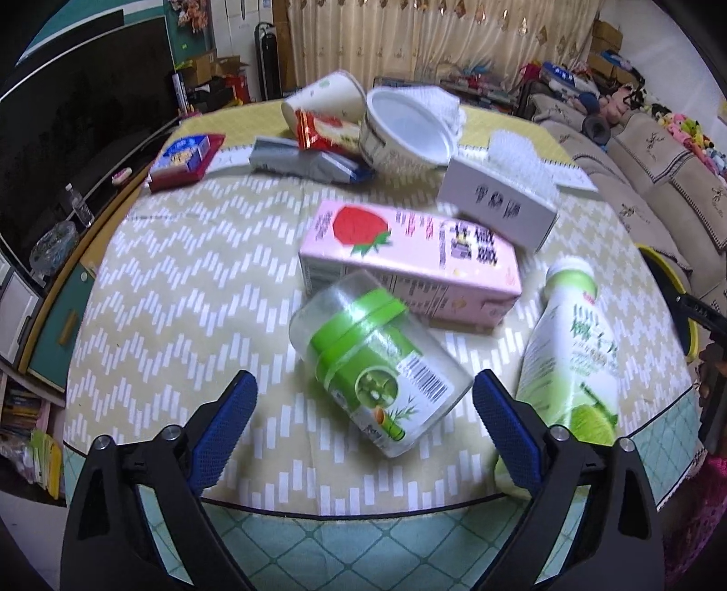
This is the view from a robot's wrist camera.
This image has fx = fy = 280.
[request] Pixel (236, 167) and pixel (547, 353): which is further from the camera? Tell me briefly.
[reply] Pixel (236, 167), by depth.
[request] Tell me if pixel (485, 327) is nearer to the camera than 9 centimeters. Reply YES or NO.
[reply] NO
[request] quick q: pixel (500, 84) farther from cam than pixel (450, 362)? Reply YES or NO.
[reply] YES
